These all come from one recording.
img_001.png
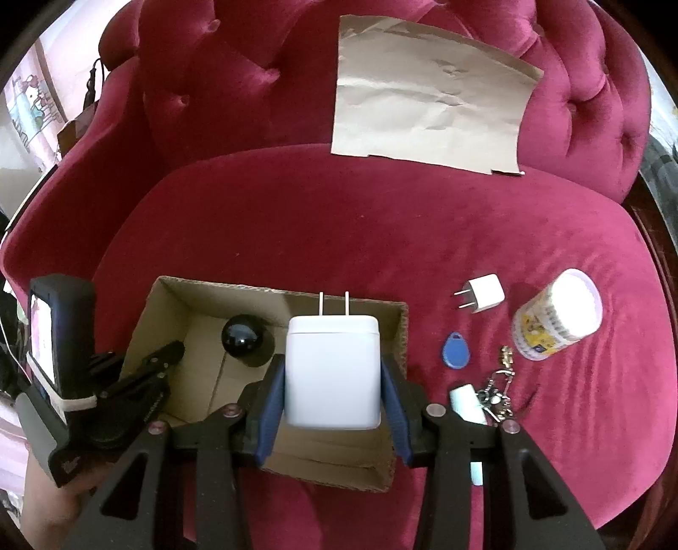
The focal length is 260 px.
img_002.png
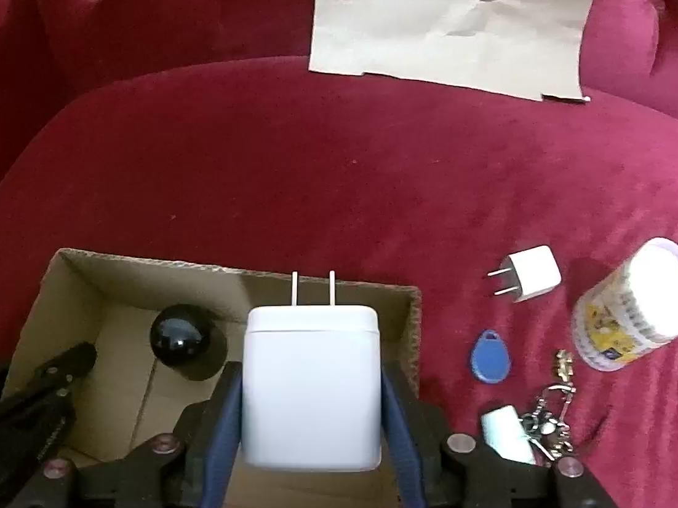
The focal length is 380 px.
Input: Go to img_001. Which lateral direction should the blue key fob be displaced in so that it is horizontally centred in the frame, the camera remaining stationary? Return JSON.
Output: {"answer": "left"}
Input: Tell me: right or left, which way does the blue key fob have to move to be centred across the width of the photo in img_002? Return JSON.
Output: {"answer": "left"}
